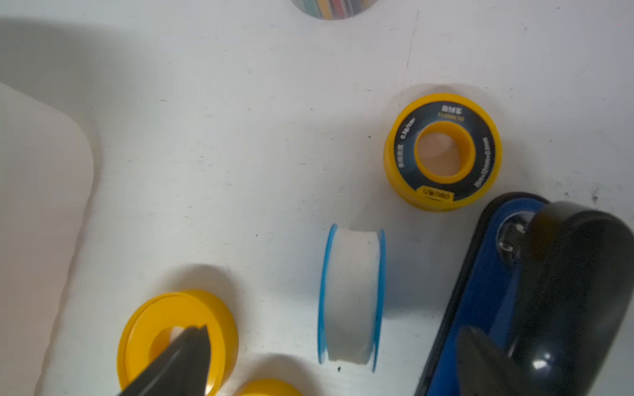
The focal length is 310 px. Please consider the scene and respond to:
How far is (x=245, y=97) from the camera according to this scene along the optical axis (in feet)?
0.615

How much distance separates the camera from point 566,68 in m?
0.163

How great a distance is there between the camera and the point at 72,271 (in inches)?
7.59

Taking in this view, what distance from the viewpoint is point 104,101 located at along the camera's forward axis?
0.201 metres

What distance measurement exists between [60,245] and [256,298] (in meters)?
0.108

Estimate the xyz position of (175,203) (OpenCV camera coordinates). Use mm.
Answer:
(-83, 2, 188)

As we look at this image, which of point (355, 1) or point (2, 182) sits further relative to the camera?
point (355, 1)

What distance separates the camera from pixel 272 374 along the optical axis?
0.173 meters

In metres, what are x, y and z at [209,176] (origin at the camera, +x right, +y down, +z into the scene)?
(-0.063, -0.013, 0.186)

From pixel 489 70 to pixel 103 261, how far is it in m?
0.244

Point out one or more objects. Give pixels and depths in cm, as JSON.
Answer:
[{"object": "black-yellow roll", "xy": [442, 151], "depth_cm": 16.5}, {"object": "blue-white roll", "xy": [352, 295], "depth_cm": 12.0}, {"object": "blue-and-black stapler-like bar", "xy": [447, 373], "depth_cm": 15.2}, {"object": "yellow roll", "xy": [146, 338], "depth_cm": 16.7}]

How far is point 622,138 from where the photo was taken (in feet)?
0.513

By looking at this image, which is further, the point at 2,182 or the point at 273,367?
the point at 273,367

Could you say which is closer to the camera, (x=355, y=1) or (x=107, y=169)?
(x=355, y=1)

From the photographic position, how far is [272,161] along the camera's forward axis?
0.596 feet

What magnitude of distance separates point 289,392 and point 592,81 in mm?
218

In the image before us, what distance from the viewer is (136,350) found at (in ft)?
0.548

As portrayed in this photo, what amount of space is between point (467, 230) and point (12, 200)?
212 millimetres
